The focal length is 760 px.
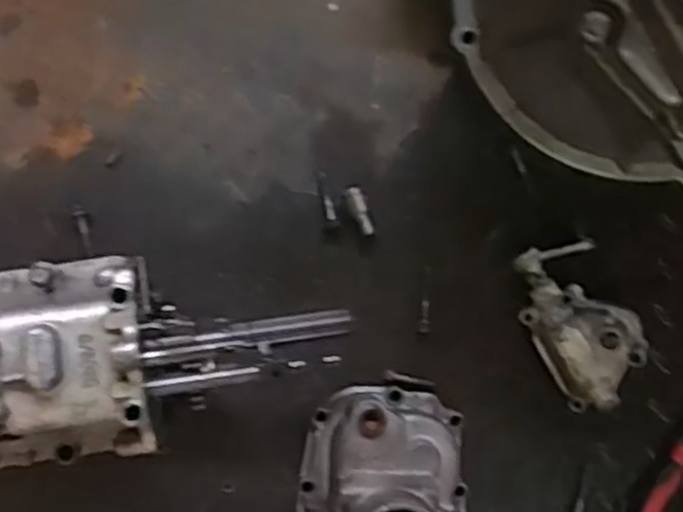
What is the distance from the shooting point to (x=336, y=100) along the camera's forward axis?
2.136 ft

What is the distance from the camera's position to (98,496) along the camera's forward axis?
22.64 inches

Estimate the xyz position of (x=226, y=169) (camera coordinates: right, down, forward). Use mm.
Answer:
(-97, -73, 640)

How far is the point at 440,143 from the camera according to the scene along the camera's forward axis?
0.647 meters

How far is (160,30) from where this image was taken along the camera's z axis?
64.6 cm

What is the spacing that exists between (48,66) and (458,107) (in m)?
0.349

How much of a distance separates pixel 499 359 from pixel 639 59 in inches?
11.57

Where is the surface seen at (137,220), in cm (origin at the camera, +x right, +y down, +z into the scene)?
(-17.0, -2.9, 63.1)

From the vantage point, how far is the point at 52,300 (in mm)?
493

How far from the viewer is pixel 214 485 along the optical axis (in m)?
0.609

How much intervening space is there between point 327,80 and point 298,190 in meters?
0.100

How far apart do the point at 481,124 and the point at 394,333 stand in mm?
189

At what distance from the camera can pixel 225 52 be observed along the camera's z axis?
2.138ft

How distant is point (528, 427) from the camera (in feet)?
2.071

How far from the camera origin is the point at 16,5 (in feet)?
2.148

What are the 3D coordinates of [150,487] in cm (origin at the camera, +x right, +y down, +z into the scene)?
(-14.9, 18.1, 59.1)

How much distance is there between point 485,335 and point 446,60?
23.5 centimetres

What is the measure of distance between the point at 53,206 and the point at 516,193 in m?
0.384
